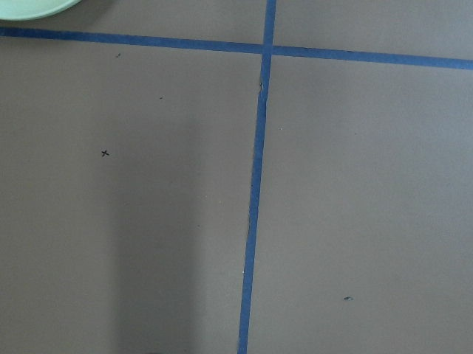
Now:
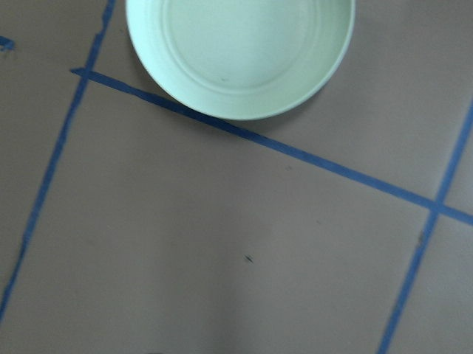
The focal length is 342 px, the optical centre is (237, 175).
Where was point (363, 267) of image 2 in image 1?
[217, 128]
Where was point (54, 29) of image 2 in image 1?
out of view
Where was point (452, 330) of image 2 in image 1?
[319, 163]
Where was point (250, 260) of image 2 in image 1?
[106, 153]
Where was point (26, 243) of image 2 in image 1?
out of view
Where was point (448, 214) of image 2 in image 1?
[278, 52]
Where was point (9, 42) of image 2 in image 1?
out of view
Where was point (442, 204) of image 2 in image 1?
[271, 45]
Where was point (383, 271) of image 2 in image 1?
[236, 126]
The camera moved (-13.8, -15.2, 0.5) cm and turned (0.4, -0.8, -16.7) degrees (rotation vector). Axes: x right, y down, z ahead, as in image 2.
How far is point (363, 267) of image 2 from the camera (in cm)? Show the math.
In image 1: (217, 128)
Lens distortion: small
Without the rotation = (217, 128) rotated by (-0.4, 0.8, 16.7) degrees = (236, 127)
Shift in y = 127 − 267 = -140 px
Pixels from centre = 127 − 175 = -48 px
Depth = (focal length × move down − pixels from centre × move ahead) ÷ shift = (342 × (-15.2) − (-48) × 0.5) ÷ (-140) = (-5198.4 − (-24)) ÷ (-140) = -5174.4 ÷ (-140) = 37.0 cm
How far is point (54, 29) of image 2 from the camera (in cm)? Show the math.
In image 1: out of view, so can't triangulate
Depth ≈ 38.0 cm
